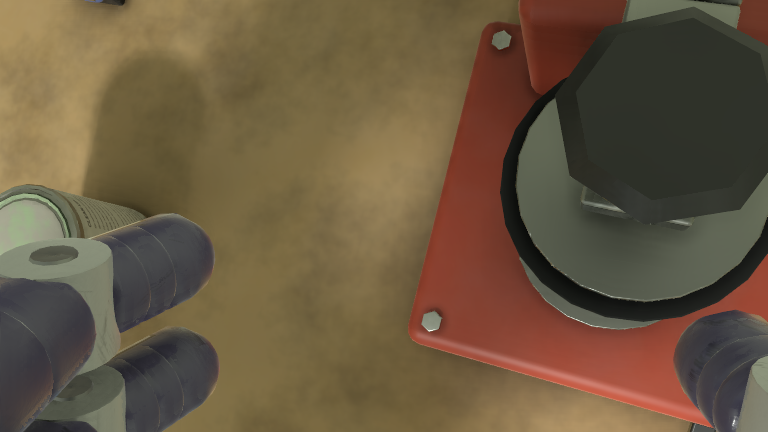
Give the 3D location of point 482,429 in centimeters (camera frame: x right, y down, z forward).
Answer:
(8.0, 17.4, 56.1)

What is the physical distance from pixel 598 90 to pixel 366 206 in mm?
429

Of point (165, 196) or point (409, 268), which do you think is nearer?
point (409, 268)

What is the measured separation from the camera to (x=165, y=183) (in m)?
0.672

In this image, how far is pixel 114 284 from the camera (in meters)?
0.105

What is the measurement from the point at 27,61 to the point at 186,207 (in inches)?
10.21

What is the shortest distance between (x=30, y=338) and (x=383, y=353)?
0.518 meters

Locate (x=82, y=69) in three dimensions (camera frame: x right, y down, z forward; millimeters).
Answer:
(-314, -152, 717)

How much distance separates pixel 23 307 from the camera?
0.088m

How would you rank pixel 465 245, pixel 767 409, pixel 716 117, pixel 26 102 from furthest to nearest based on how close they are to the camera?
pixel 26 102
pixel 465 245
pixel 716 117
pixel 767 409

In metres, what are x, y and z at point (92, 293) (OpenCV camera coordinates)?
(-0.042, 0.011, 0.100)

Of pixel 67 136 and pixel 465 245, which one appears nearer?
pixel 465 245

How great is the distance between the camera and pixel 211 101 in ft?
2.202

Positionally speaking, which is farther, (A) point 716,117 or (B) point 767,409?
(A) point 716,117

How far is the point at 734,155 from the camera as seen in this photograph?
7.15 inches

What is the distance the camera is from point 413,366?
0.583 meters

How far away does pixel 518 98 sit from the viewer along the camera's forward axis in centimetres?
52.1

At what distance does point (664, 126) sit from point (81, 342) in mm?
155

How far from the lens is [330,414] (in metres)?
0.596

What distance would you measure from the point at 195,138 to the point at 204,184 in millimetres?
48

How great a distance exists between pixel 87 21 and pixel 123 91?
0.309 ft

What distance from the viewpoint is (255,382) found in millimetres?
618

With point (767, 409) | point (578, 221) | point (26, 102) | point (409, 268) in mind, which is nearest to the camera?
point (767, 409)
